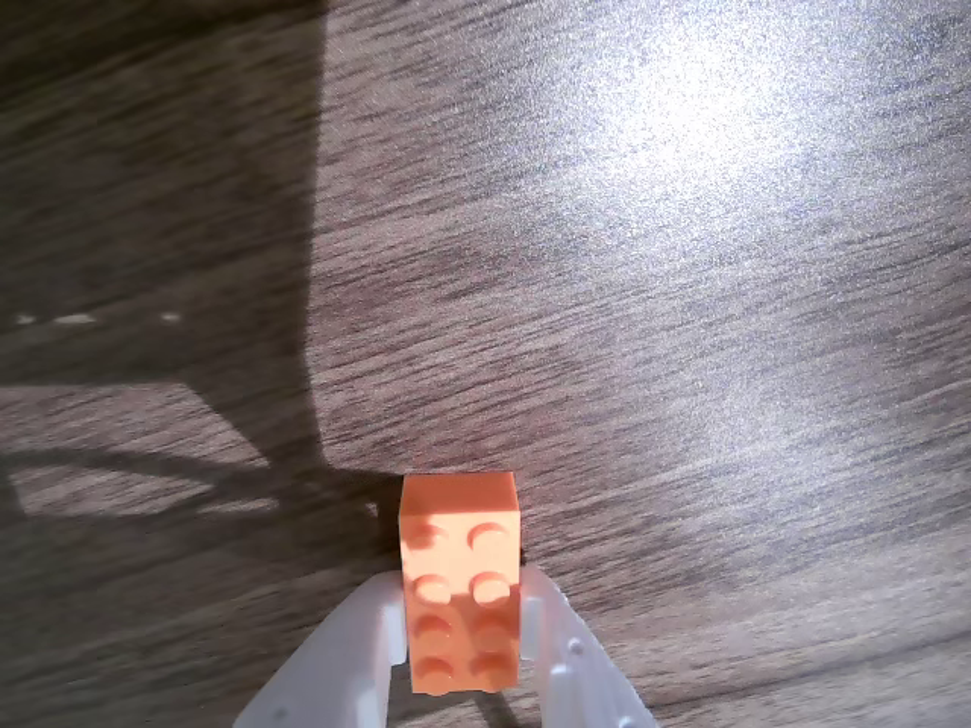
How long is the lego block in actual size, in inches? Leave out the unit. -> 1.4
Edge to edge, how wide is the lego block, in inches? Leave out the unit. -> 0.7
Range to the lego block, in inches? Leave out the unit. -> 3.0
